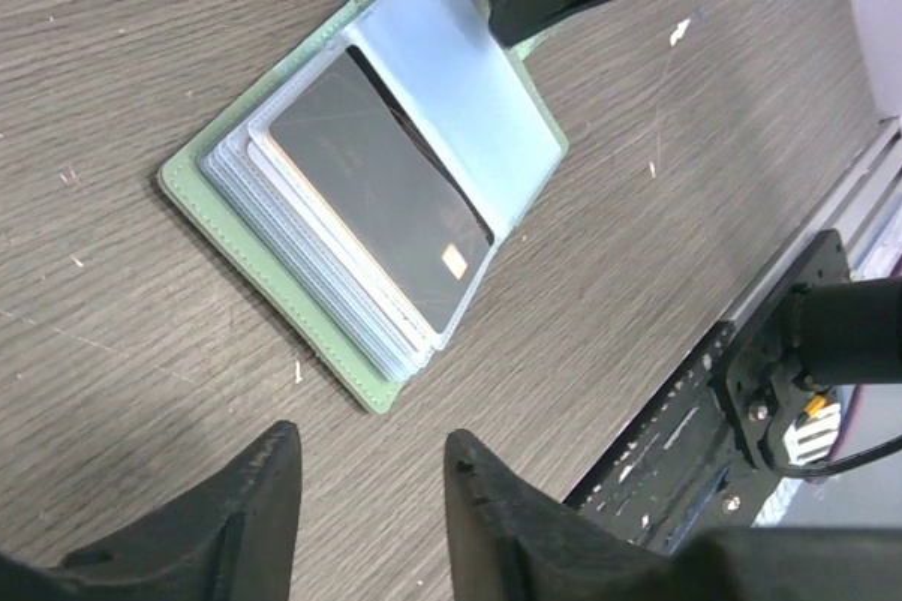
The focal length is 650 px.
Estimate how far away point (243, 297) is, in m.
0.198
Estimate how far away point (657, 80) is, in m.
0.341
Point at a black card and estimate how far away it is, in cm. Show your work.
Location: (342, 134)
Opposite edges: (307, 87), (471, 280)
Apparent size = sqrt((471 - 307)**2 + (280 - 87)**2) = 253 px
Physical size ~ 8.4 cm
Distance = focal length * physical size / apparent size = 650 * 8.4 / 253 = 21.6 cm
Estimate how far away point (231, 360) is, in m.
0.195
